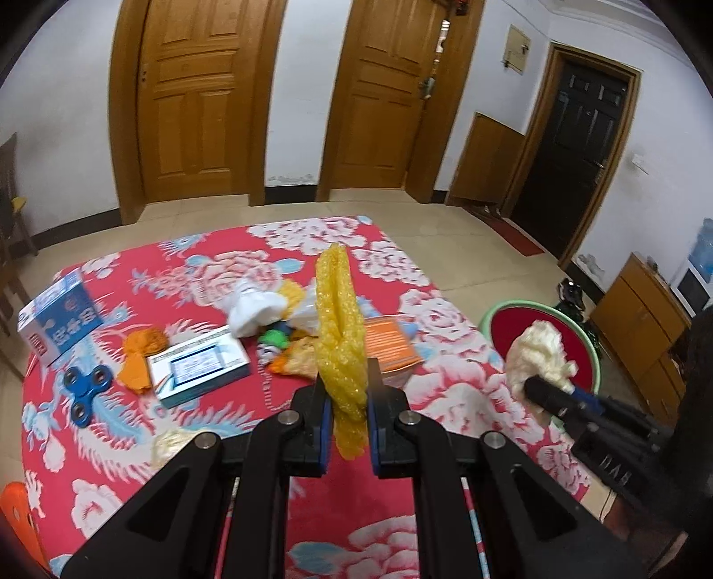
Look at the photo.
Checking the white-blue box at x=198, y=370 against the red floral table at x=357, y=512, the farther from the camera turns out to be the white-blue box.
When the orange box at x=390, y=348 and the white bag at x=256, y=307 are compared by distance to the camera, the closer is the orange box.
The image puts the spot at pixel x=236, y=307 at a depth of 22 cm.
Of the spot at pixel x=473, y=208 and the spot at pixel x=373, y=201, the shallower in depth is the spot at pixel x=373, y=201.
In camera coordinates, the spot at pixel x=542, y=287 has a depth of 154 cm.
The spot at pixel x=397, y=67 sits 146 cm from the camera.
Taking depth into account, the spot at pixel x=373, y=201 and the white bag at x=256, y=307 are 187 cm apart.
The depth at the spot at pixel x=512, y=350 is 17 cm.
